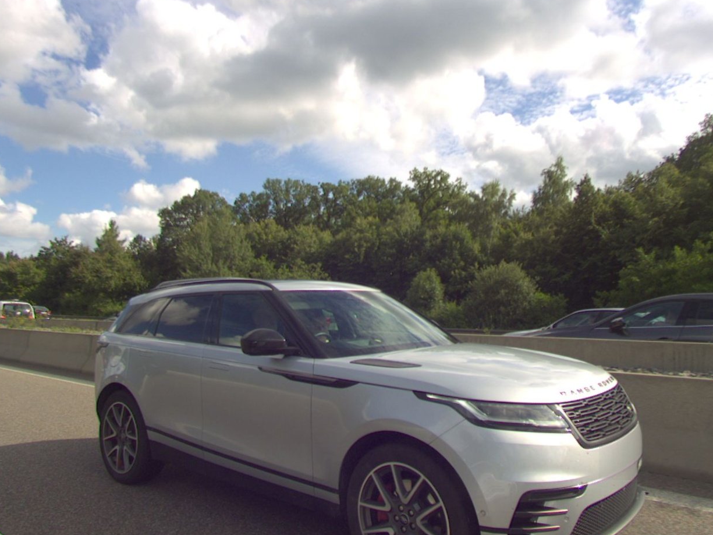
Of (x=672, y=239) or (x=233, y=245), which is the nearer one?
(x=672, y=239)

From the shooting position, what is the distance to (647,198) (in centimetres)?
4892

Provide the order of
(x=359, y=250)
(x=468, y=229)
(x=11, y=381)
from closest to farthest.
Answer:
(x=11, y=381)
(x=468, y=229)
(x=359, y=250)

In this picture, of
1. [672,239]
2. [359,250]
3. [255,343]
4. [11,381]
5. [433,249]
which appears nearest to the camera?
[255,343]

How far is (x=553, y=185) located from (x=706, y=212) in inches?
766

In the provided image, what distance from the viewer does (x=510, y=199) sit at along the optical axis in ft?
193

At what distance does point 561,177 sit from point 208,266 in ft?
120

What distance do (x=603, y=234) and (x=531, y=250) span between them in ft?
17.8

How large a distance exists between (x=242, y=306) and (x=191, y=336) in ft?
4.88

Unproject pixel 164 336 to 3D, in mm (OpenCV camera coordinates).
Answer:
(-1587, 559, 4753)

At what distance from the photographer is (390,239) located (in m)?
60.0

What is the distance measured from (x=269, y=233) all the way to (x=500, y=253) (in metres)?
32.2

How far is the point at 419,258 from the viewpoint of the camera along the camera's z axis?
5430cm

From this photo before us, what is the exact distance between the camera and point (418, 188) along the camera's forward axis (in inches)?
3173

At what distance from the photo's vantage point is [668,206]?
40497mm

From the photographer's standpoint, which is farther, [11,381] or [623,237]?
[623,237]

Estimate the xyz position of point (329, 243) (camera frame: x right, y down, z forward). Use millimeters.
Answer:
(-3033, -2538, 64862)

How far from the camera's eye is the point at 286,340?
5067 mm

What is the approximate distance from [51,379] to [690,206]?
45.3 m

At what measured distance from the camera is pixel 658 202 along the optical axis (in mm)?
41131

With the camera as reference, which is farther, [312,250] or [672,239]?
[312,250]

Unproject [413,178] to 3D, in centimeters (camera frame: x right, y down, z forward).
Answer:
(777, -1168, 7951)

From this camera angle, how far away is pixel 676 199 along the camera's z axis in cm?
4007
